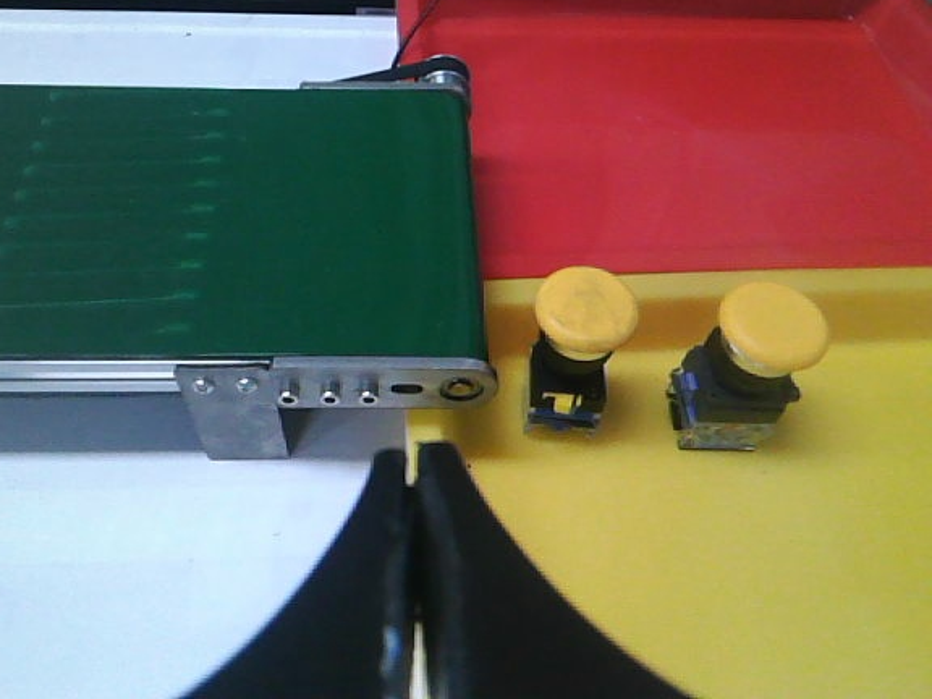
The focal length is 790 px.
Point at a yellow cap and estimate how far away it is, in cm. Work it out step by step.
Location: (584, 306)
Edges: (557, 272), (614, 348)
Apparent size = √((614 − 557)² + (348 − 272)²) = 95 px
Actual size ≈ 3.6 cm
Distance = focal length × actual size / apparent size = 790 × 3.6 / 95 = 29.9 cm
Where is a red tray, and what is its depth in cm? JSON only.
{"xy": [682, 115], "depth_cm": 46.9}
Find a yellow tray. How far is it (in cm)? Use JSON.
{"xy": [764, 573], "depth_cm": 30.5}
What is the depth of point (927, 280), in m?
0.358
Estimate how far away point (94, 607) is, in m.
0.296
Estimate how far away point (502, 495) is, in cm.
32.2
